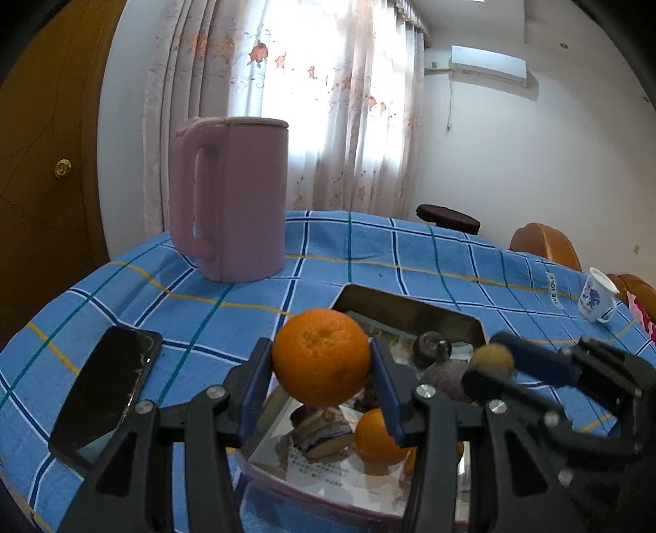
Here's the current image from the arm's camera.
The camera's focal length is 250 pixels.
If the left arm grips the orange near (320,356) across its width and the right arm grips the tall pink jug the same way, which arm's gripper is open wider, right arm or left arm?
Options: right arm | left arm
right arm
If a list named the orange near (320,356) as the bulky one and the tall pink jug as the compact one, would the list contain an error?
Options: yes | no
yes
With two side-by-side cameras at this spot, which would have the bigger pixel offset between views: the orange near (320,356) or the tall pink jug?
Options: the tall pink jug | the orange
the orange
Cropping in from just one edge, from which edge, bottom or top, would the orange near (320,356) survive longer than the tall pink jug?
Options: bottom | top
top
